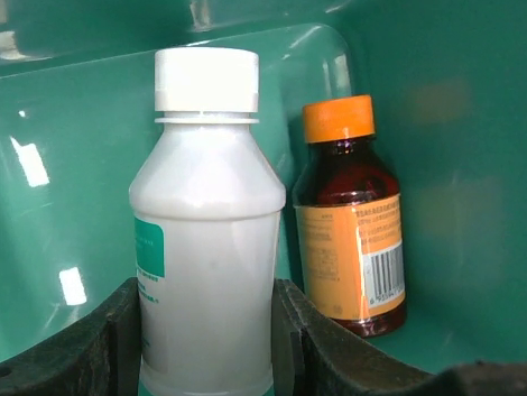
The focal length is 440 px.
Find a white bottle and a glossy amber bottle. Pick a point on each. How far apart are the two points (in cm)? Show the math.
White bottle: pixel (207, 195), depth ≈ 10.9 cm
Glossy amber bottle: pixel (347, 190), depth ≈ 17.0 cm
Difference in the image plane ≈ 5.1 cm
Depth difference = 17.0 - 10.9 = 6.1 cm
Total distance = sqrt(difference in the image plane^2 + depth difference^2) = sqrt(5.1^2 + 6.1^2) = 8.0 cm
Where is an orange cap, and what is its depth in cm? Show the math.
Position in the image: (336, 119)
Edges: (303, 123), (372, 115)
Span in pixels = sqrt((372 - 303)^2 + (123 - 115)^2) = 69 px
True span ≈ 2.7 cm
Distance from the camera = focal length * true span / span in pixels = 440 * 2.7 / 69 = 17.2 cm
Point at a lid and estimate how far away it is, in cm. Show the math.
Position in the image: (195, 77)
Edges: (154, 78), (258, 80)
Span in pixels = sqrt((258 - 154)^2 + (80 - 78)^2) = 104 px
True span ≈ 2.7 cm
Distance from the camera = focal length * true span / span in pixels = 440 * 2.7 / 104 = 11.4 cm
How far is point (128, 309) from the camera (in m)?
0.116
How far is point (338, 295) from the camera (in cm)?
18.2
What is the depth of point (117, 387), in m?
0.103
